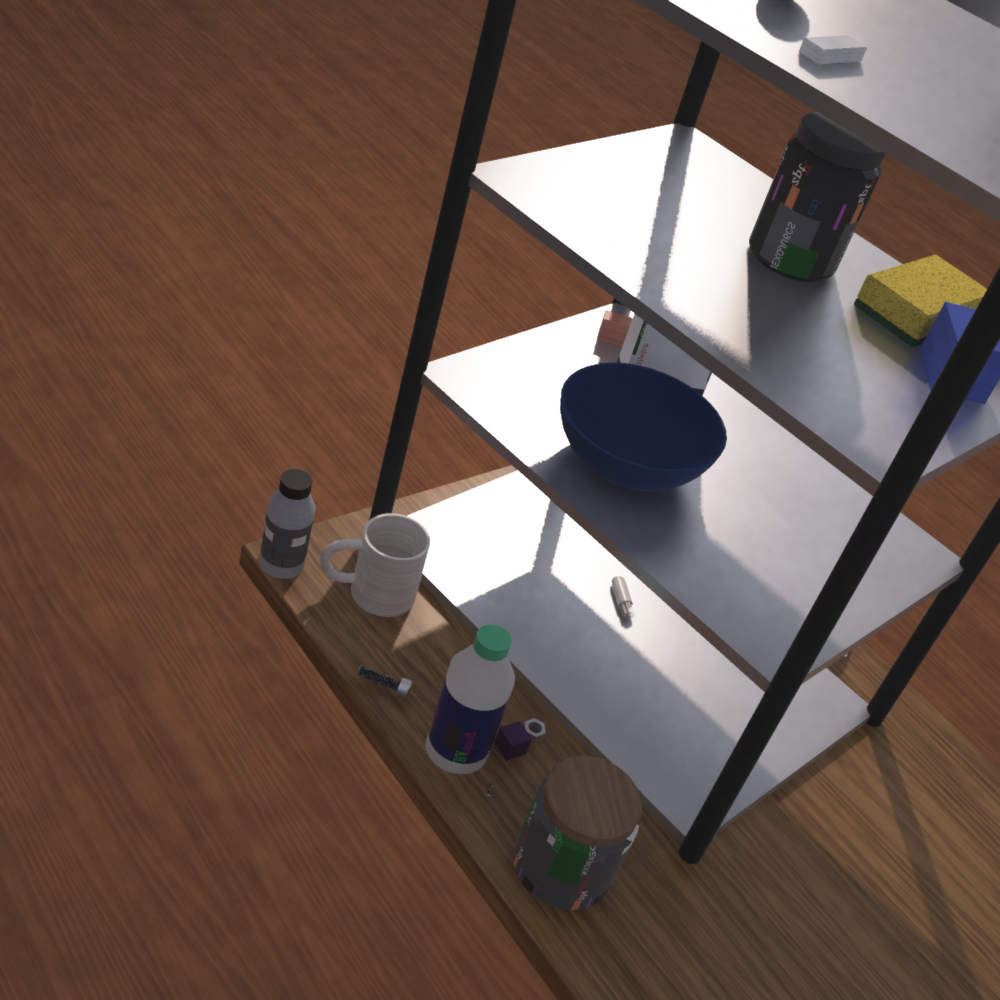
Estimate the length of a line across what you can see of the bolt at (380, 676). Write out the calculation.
True size ≈ 5.2 cm
Edge pixels: (360, 666), (409, 691)
Size in the image = √((409 − 360)² + (691 − 666)²) = 55 px
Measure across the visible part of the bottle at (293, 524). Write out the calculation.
True size ≈ 4.4 cm
Edge pixels: (266, 520), (311, 527)
Size in the image = √((311 − 266)² + (527 − 520)²) = 46 px
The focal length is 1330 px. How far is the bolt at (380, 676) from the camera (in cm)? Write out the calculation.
Distance from the camera = focal length × true size / size in the image = 1330 × 5.2 / 55 = 125.7 cm
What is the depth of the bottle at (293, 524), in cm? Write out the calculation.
Distance from the camera = focal length × true size / size in the image = 1330 × 4.4 / 46 = 127.2 cm
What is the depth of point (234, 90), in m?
3.748
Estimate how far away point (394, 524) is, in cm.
131.0
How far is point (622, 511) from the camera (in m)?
1.159
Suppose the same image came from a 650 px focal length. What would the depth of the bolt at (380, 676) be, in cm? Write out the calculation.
Distance from the camera = focal length × true size / size in the image = 650 × 5.2 / 55 = 61.5 cm
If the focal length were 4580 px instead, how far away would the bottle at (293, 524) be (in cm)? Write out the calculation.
Distance from the camera = focal length × true size / size in the image = 4580 × 4.4 / 46 = 438.1 cm
